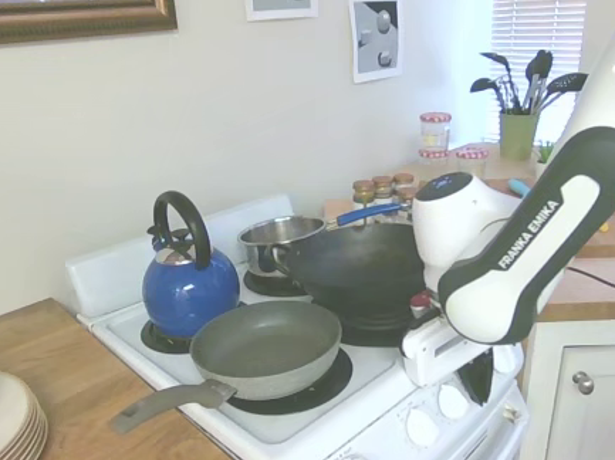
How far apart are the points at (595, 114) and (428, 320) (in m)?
0.337
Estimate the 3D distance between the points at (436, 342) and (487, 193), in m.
0.202
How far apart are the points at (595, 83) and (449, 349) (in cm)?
38.1
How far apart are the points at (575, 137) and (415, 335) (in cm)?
33.5
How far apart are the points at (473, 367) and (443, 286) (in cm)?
24.2
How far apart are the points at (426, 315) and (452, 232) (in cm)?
12.7
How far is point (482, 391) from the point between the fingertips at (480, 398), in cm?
2.8
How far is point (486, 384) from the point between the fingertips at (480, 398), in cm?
3.5
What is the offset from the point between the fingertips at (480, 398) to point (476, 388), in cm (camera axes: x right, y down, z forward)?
-1.6, -2.2, -3.0
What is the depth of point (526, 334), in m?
0.538
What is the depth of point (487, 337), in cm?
54.8
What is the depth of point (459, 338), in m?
0.718
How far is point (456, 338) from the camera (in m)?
0.716
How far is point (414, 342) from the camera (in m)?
0.696
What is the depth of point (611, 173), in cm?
42.2
